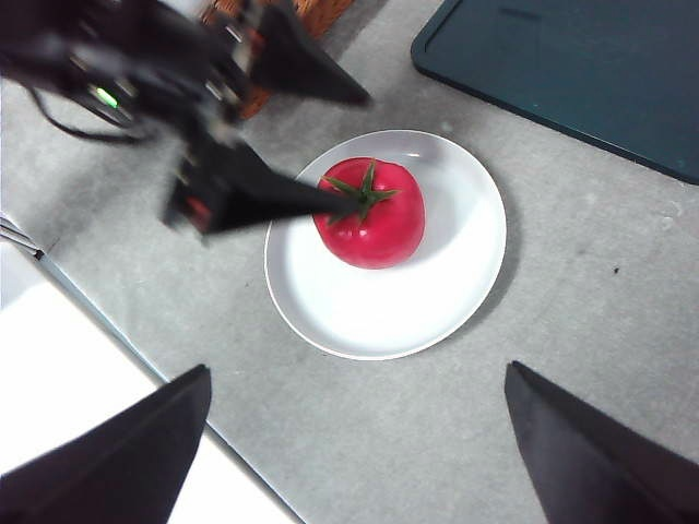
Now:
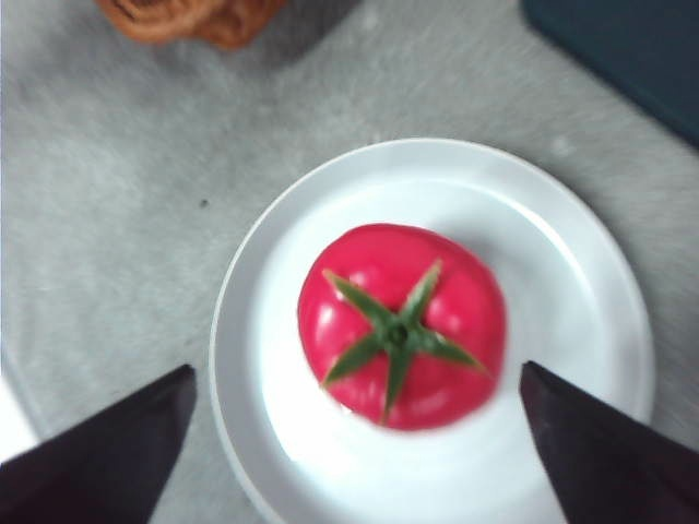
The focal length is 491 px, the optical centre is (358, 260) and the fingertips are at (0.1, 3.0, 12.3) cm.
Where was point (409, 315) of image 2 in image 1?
[365, 186]
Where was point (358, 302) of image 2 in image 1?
[343, 189]
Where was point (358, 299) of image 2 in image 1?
[342, 187]
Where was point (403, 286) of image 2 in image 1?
[361, 173]
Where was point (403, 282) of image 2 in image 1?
[361, 172]
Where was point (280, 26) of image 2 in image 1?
[276, 99]
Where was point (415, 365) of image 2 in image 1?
[371, 208]
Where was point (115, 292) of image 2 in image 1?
[192, 269]
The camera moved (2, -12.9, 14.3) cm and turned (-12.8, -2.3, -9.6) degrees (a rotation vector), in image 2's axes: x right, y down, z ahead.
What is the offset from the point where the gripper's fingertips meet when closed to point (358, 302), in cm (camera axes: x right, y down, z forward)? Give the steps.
In image 1: (343, 189)
Lens distortion: small
Corrected for the turn = (343, 189) rotated by (12.8, 2.3, 9.6) degrees = (385, 72)
Shift in y = 72 − 302 = -230 px
Pixels from centre = 72 − 260 = -188 px
Depth = (focal length × move down − pixels from centre × move ahead) ÷ shift = (491 × (-12.9) − (-188) × 14.3) ÷ (-230) = (-6333.9 − (-2688.4)) ÷ (-230) = -3645.5 ÷ (-230) = 15.8 cm
Right of the camera = (x − centre x) × depth ÷ focal length = (358 − 358) × 15.8 ÷ 491 = 0.0 cm
Down from the camera = (y − centre y) × depth ÷ focal length = (302 − 260) × 15.8 ÷ 491 = 1.4 cm
Offset = (right, down, depth) − fingertips = (0.0, 1.4, 15.8) − (0.1, 3.0, 12.3) = (-0.1, -1.6, 3.5) cm
Would closing now pinch that exact spot? no
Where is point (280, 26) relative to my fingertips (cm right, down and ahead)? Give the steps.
In image 1: (276, 99)
Lens distortion: small
Corrected for the turn = (276, 99) rotated by (12.8, 2.3, 9.6) degrees = (329, -44)
Shift in y = -44 − 26 = -70 px
Pixels from centre = -44 − 260 = -304 px
Depth = (focal length × move down − pixels from centre × move ahead) ÷ shift = (491 × (-12.9) − (-304) × 14.3) ÷ (-70) = (-6333.9 − (-4347.2)) ÷ (-70) = -1986.7 ÷ (-70) = 28.4 cm
Right of the camera = (x − centre x) × depth ÷ focal length = (280 − 358) × 28.4 ÷ 491 = -4.5 cm
Down from the camera = (y − centre y) × depth ÷ focal length = (26 − 260) × 28.4 ÷ 491 = -13.5 cm
Offset = (right, down, depth) − fingertips = (-4.5, -13.5, 28.4) − (0.1, 3.0, 12.3) = (-4.6, -16.5, 16.1) cm
Would closing now pinch that exact spot? no
